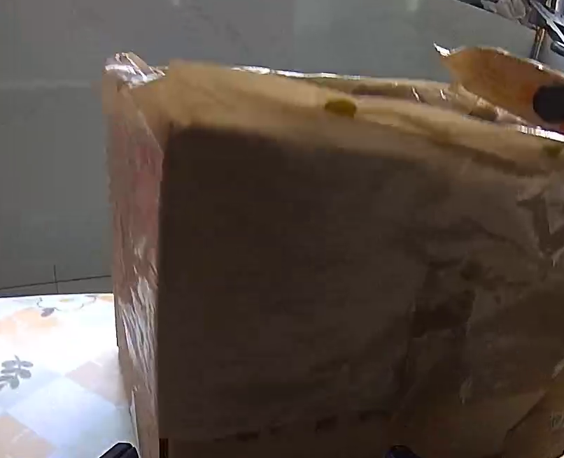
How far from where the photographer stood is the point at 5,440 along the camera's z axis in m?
0.28

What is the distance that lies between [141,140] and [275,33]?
1422 mm

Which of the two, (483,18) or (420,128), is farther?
(483,18)

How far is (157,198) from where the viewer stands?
0.15 meters

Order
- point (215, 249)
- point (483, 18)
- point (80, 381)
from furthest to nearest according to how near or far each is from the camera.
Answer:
point (483, 18)
point (80, 381)
point (215, 249)

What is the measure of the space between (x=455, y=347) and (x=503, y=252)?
4.7 centimetres

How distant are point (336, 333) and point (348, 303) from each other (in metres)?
0.01

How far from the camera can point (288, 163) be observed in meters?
0.16

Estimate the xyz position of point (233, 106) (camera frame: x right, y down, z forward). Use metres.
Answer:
(-0.014, -0.036, 0.148)

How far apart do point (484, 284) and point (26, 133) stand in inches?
52.13

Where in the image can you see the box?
[383, 277]

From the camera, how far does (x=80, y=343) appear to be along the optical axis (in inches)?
15.45

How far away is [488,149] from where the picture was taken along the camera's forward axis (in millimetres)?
175

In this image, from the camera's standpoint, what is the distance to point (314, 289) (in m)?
0.18

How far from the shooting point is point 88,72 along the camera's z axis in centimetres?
128.3

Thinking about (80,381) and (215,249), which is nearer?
(215,249)

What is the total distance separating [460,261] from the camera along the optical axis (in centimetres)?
19.6

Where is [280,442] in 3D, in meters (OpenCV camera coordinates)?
(0.000, 0.089, 0.206)
